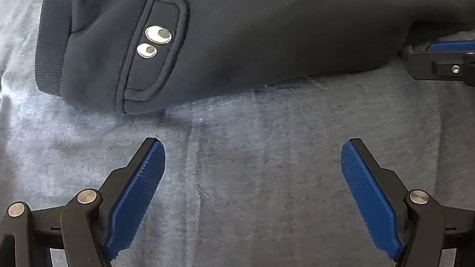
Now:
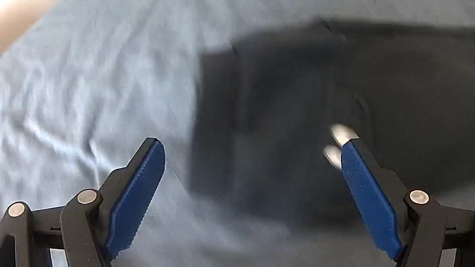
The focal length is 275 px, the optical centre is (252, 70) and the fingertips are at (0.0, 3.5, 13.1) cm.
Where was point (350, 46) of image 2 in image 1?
out of view
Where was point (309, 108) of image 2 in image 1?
[127, 13]
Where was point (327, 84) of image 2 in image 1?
out of view
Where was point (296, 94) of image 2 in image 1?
[118, 3]
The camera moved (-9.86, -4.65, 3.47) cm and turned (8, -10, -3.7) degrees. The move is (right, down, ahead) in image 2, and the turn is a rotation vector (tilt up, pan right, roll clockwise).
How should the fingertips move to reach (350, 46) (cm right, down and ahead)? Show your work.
In image 1: out of view, so can't triangulate
Depth ≈ 21.6 cm
Right of the camera ≈ 8.0 cm
Down from the camera ≈ -1.9 cm
Offset = (right, down, depth) − fingertips = (8.0, -1.9, 21.6) − (0.0, 3.5, 13.1) = (8.0, -5.4, 8.5) cm
Would closing now pinch that exact spot? no
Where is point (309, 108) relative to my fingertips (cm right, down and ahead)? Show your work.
In image 1: (127, 13)
Lens distortion: too large to triangulate
Depth ≈ 18.7 cm
Right of the camera ≈ 4.0 cm
Down from the camera ≈ 2.7 cm
Offset = (right, down, depth) − fingertips = (4.0, 2.7, 18.7) − (0.0, 3.5, 13.1) = (4.0, -0.8, 5.6) cm
Would closing now pinch that exact spot? no
